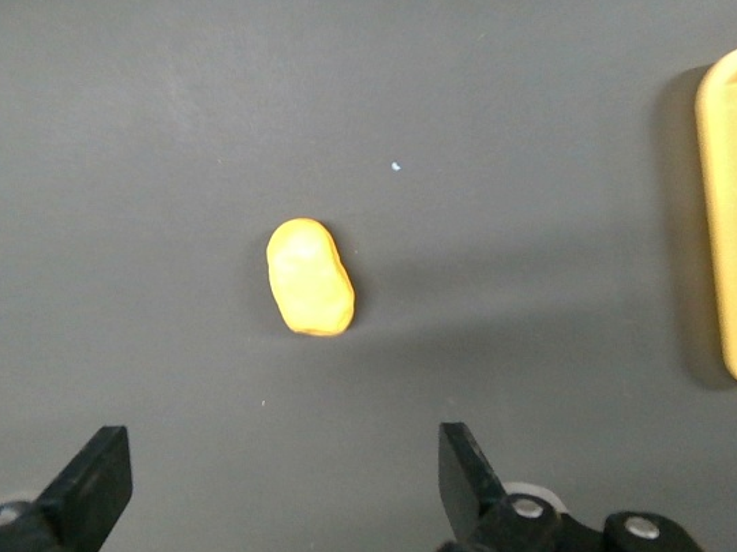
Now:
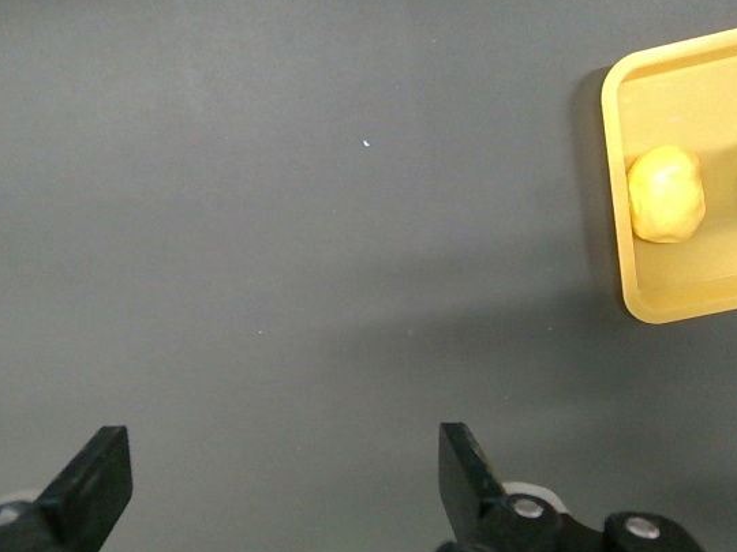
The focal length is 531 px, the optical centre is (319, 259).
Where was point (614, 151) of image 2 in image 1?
[718, 174]
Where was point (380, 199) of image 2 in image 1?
[413, 237]
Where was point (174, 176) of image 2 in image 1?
[152, 209]
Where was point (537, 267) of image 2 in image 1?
[612, 321]
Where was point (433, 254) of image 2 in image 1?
[480, 305]
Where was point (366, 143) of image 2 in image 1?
[395, 166]
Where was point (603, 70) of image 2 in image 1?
[700, 69]
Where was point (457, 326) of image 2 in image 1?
[511, 395]
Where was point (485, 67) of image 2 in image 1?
[546, 69]
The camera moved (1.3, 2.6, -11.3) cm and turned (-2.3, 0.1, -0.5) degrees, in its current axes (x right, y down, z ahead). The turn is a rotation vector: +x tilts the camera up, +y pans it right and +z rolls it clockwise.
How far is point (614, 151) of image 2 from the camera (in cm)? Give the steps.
Same point in image 1: (718, 174)
Lens distortion: small
Without the rotation = (718, 174) rotated by (2.3, -0.1, 0.5) degrees = (720, 156)
Shift in x = 720 - 614 = 106 px
Pixels from centre = 720 - 319 = 401 px
Depth = (focal length * move right - pixels from centre * move ahead) / shift = (531 * 1.3 - 401 * (-11.3)) / 106 = (690.3 - (-4531.3)) / 106 = 5221.6 / 106 = 49.3 cm
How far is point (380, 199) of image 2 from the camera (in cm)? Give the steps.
Same point in image 1: (413, 237)
Lens distortion: small
Without the rotation = (413, 237) rotated by (2.3, -0.1, 0.5) degrees = (413, 216)
Shift in x = 413 - 380 = 33 px
Pixels from centre = 413 - 319 = 94 px
Depth = (focal length * move right - pixels from centre * move ahead) / shift = (531 * 1.3 - 94 * (-11.3)) / 33 = (690.3 - (-1062.2)) / 33 = 1752.5 / 33 = 53.1 cm
